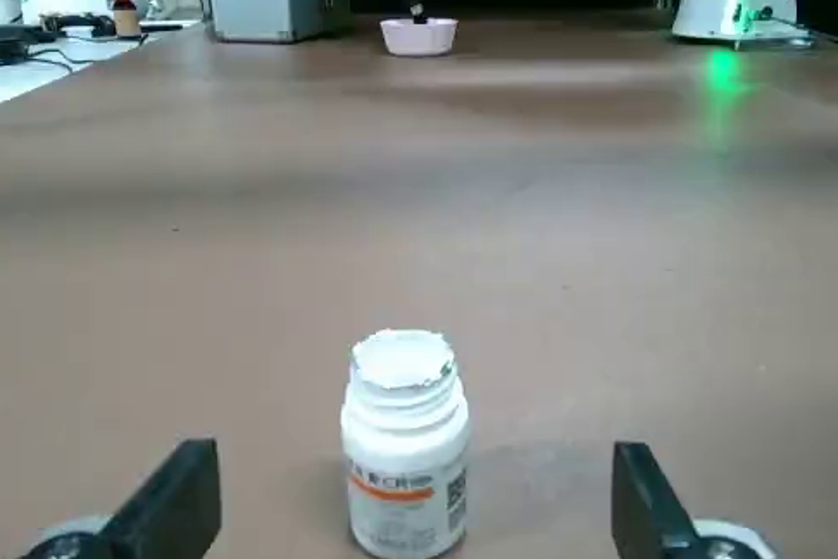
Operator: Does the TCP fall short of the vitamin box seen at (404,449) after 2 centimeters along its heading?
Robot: no
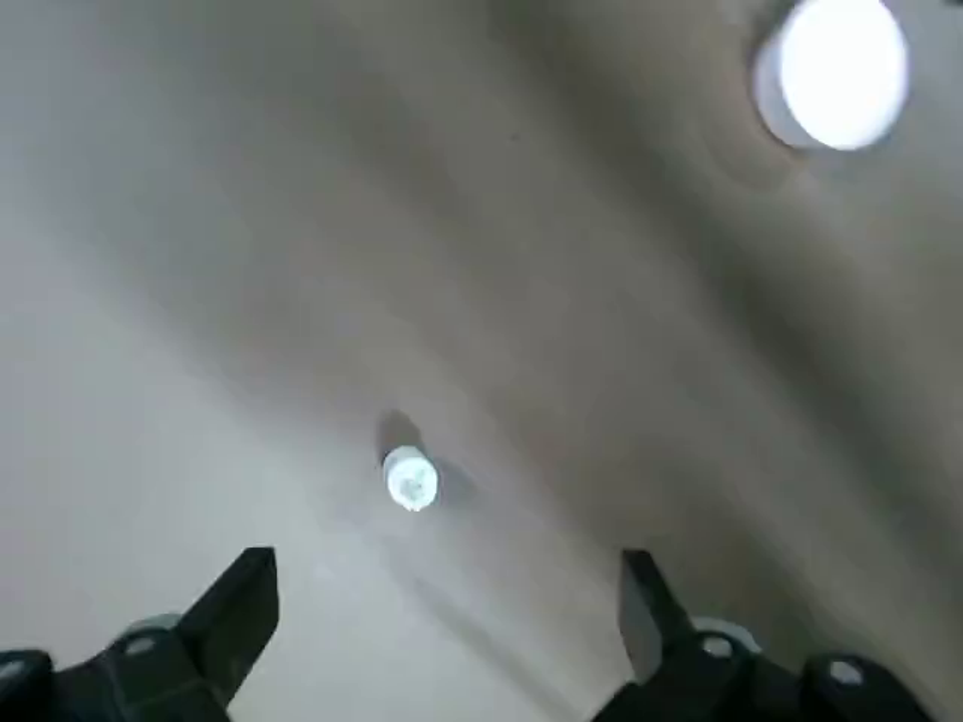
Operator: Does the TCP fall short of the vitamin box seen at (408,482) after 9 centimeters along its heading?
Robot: yes
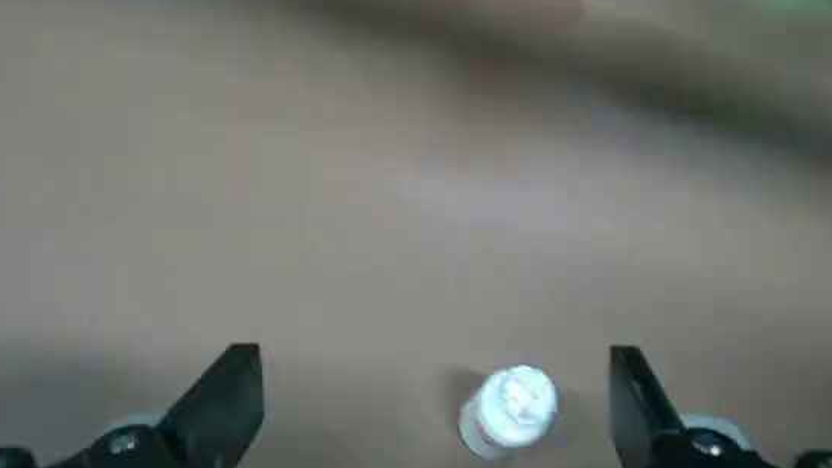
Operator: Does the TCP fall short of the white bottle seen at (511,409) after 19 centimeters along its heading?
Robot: no
